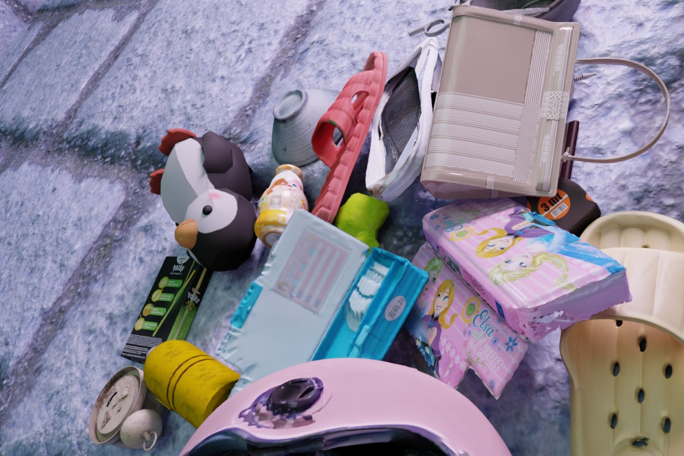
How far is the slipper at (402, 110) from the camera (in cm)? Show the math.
Edges: (424, 39), (391, 201)
Actual size across the line of sight ~ 18.8 cm
Size in the image = sqrt((424 - 391)**2 + (201 - 39)**2) = 165 px
Focal length ~ 580 px
Depth = focal length * actual size / size in the image = 580 * 18.8 / 165 = 66.1 cm
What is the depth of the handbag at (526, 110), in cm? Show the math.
Edges: (433, 105), (669, 105)
Actual size across the line of sight ~ 21.3 cm
Size in the image = 669 - 433 = 236 px
Depth = focal length * actual size / size in the image = 580 * 21.3 / 236 = 52.3 cm
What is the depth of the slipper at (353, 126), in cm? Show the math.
Edges: (376, 51), (314, 215)
Actual size across the line of sight ~ 21.4 cm
Size in the image = sqrt((376 - 314)**2 + (215 - 51)**2) = 175 px
Depth = focal length * actual size / size in the image = 580 * 21.4 / 175 = 70.9 cm
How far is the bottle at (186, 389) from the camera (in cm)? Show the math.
Edges: (148, 353), (221, 403)
Actual size across the line of sight ~ 10.0 cm
Size in the image = sqrt((221 - 148)**2 + (403 - 353)**2) = 88 px
Depth = focal length * actual size / size in the image = 580 * 10.0 / 88 = 65.9 cm
